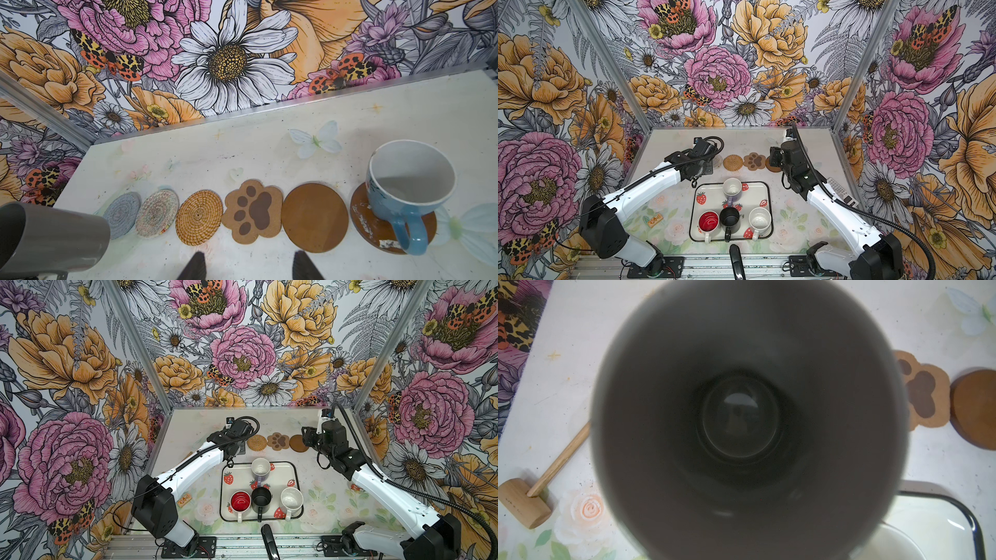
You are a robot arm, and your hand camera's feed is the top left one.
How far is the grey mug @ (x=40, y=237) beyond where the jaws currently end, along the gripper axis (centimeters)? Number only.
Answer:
10.2
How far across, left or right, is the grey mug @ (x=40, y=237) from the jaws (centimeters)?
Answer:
24.0 left
